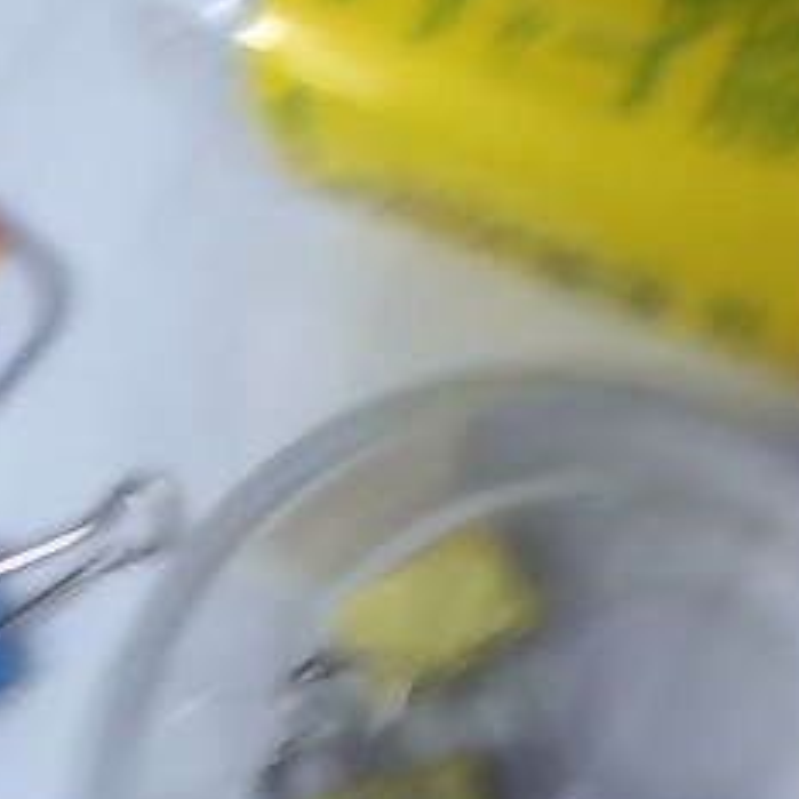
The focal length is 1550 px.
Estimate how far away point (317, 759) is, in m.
0.228
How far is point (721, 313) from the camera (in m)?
0.197
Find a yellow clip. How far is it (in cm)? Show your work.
Pixel: (426, 622)
Opposite edges: (360, 661), (513, 568)
Size in the image = √((513 - 360)² + (661 - 568)²) = 179 px
True size ≈ 2.6 cm
Distance from the camera = focal length · true size / size in the image = 1550 · 2.6 / 179 = 22.5 cm
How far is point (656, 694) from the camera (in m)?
0.218
